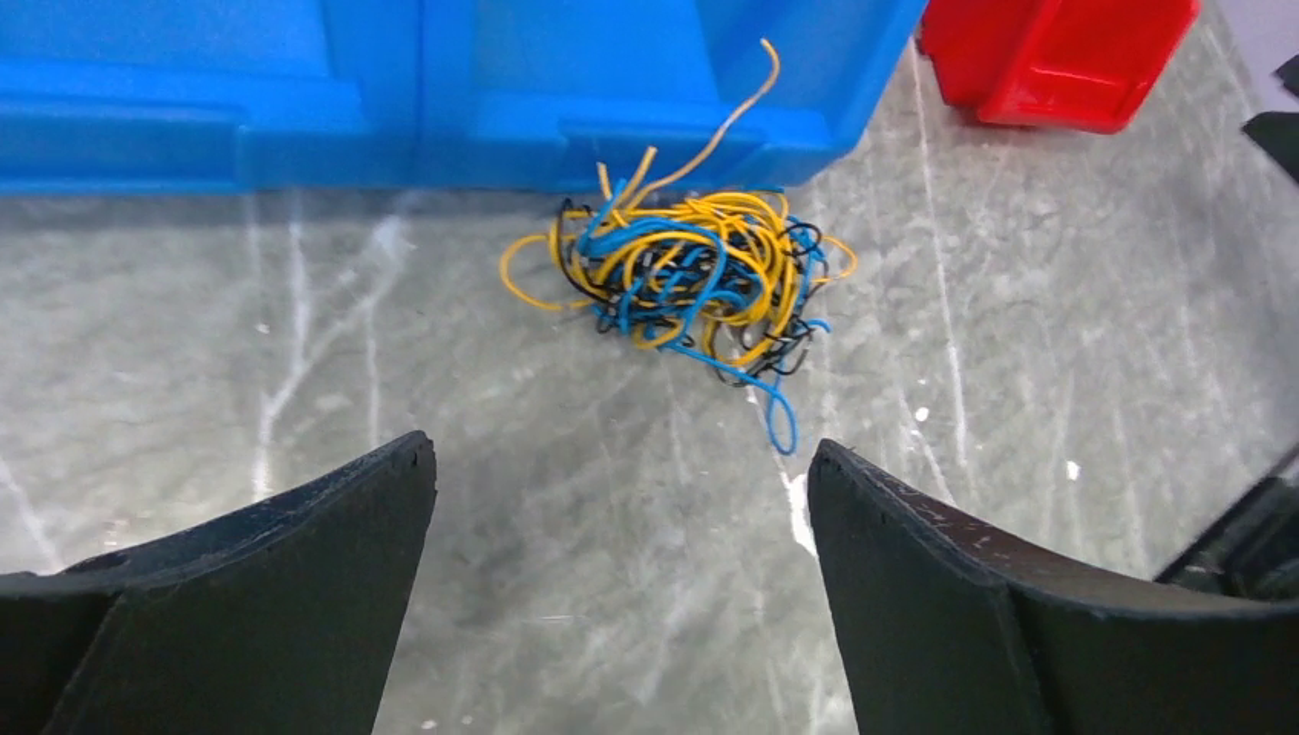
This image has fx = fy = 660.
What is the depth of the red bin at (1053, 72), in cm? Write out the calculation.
Actual span ≈ 12.5 cm
Opposite edges: (935, 66), (1164, 66)
Span in the image = 1164 - 935 = 229 px
Distance from the camera = focal length × actual span / span in the image = 660 × 12.5 / 229 = 36.0 cm
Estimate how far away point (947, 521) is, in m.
0.10
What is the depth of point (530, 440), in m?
0.22
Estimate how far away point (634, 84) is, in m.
0.27
